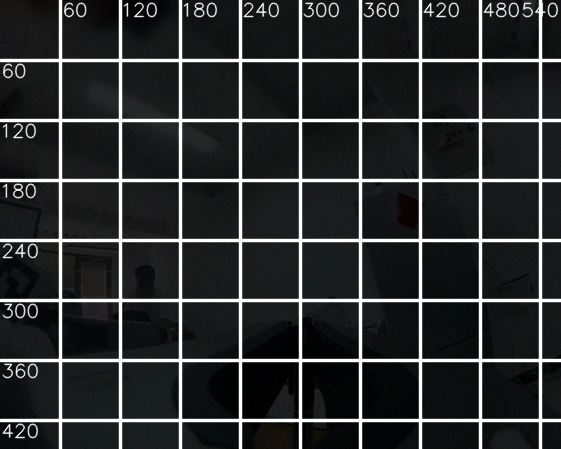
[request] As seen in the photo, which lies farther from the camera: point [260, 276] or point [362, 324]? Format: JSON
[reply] {"answer": "point [260, 276]"}
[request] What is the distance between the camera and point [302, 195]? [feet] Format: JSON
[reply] {"answer_ft": 6.1}
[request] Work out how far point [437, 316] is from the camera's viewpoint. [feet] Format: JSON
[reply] {"answer_ft": 2.0}
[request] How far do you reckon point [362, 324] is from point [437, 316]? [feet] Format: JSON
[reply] {"answer_ft": 1.9}
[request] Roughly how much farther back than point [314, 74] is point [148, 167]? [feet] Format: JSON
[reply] {"answer_ft": 2.4}
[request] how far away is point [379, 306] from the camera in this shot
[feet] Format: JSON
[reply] {"answer_ft": 4.1}
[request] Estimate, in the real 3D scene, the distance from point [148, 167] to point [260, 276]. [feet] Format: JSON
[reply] {"answer_ft": 6.6}
